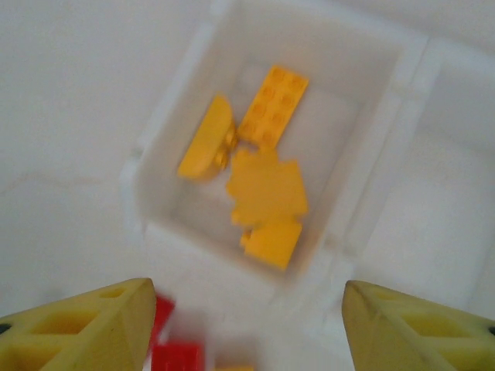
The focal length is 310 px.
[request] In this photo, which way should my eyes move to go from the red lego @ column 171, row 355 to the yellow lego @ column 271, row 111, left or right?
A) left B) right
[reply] B)
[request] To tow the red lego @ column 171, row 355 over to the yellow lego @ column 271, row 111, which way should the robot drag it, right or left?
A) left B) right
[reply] B)
